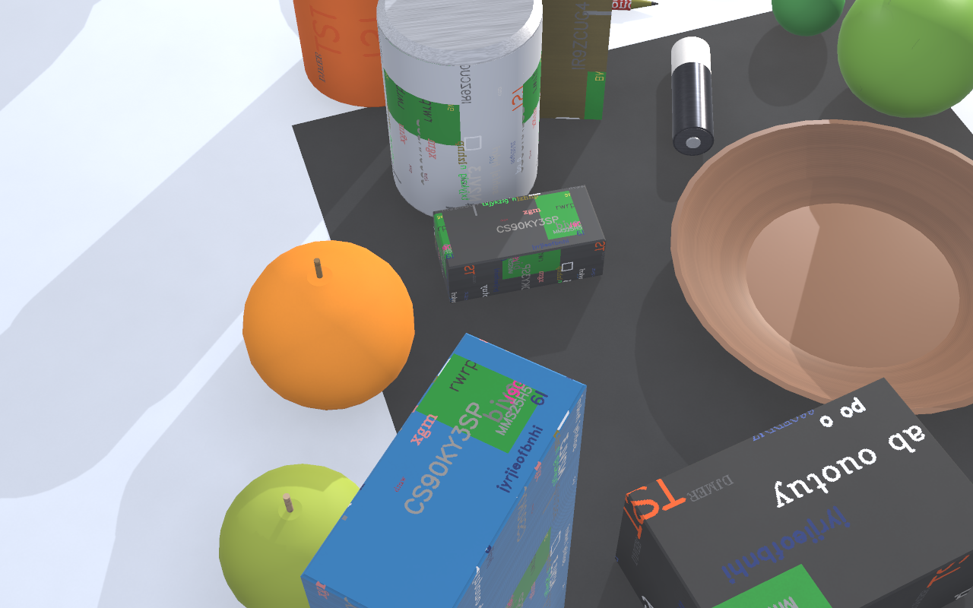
- Can you tell how far the battery at (692,96) is from the camera? (in mm) Digits only.
= 617
- Can you tell how far the box at (518,243) is from the camera? (in mm) Digits only.
= 551
- How far is it from the box at (518,243) over to the plate at (835,260)? (in mm) Digits only.
= 154
- Please report the distance between the lens and the plate at (835,260). (in mm) Digits only.
= 572
- If I drew a straight line from the can at (461,98) to the surface at (903,272), how long would it be? (in mm) Digits only.
= 227
- How far off is the surface at (277,605) from whoever took this picture? (in mm) Digits only.
= 434
- Give me the depth of the can at (461,98). (in mm) Digits only.
= 524
